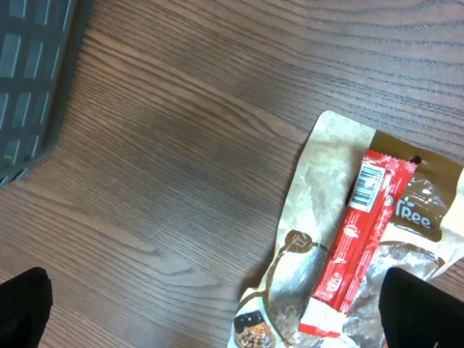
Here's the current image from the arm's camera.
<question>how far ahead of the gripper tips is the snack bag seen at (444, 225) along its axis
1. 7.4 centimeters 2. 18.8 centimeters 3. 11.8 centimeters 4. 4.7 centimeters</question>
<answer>3.</answer>
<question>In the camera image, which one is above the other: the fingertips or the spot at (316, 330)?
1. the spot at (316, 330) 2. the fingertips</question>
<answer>2.</answer>
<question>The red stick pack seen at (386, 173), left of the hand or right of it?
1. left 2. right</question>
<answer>2.</answer>
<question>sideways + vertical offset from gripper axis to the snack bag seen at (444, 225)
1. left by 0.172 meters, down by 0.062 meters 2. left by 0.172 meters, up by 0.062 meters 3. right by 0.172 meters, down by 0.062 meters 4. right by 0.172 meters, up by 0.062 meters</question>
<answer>3.</answer>
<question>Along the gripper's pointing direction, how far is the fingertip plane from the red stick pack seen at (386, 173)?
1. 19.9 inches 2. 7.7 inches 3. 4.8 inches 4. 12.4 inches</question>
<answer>3.</answer>
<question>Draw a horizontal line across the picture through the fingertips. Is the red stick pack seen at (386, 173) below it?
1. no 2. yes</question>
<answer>1.</answer>
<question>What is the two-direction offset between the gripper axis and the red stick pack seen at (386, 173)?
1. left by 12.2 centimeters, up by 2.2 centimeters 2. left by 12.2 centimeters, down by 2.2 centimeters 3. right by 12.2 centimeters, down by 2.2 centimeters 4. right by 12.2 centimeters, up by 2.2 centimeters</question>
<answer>3.</answer>
